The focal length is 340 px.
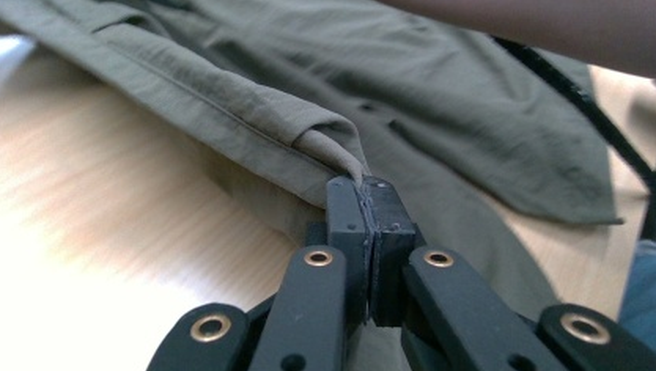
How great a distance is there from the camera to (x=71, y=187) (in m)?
0.224

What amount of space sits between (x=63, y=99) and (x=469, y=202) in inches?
12.70

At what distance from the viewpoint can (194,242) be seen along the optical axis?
0.215 metres

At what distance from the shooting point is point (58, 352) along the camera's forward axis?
0.565 feet

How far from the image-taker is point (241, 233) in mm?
223

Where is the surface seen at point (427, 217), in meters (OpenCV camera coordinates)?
(0.070, 0.023, 0.242)

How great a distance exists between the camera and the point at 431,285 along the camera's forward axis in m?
0.066

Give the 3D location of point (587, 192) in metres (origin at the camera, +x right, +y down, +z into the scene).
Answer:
(0.212, 0.006, 0.277)

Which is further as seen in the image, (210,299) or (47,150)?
(47,150)

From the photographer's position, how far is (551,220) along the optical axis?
0.869 feet

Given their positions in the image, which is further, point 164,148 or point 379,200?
point 164,148

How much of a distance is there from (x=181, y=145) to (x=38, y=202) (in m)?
0.093

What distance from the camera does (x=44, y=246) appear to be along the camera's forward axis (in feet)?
0.658

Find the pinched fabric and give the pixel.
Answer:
(332, 145)

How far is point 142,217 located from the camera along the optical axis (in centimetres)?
21.9

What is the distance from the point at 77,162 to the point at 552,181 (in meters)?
0.361

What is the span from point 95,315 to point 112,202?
0.073 m
